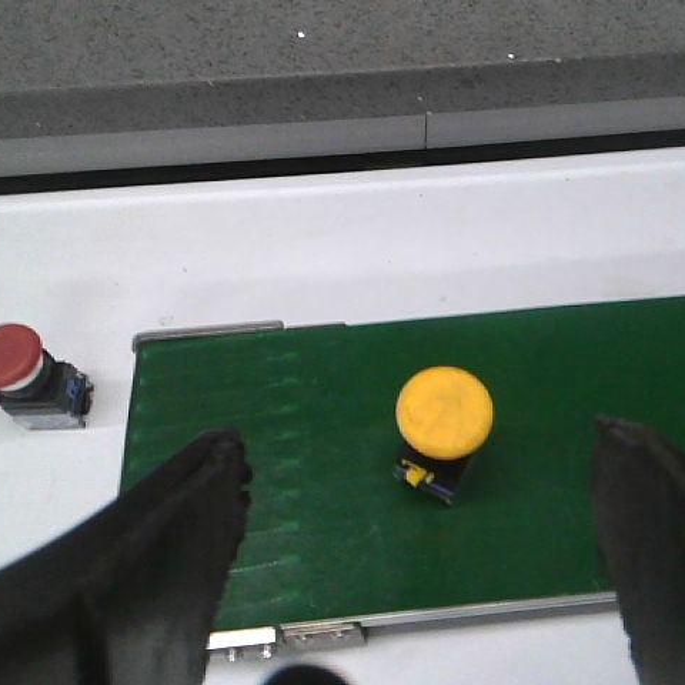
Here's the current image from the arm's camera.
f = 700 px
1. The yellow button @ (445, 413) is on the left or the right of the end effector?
Right
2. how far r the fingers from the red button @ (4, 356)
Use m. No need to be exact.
~0.33 m
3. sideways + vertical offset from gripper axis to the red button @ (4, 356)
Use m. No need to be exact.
Left by 0.21 m / down by 0.08 m
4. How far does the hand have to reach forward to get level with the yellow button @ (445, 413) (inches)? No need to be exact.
~6 in
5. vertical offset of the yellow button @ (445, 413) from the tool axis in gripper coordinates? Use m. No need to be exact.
Down by 0.07 m
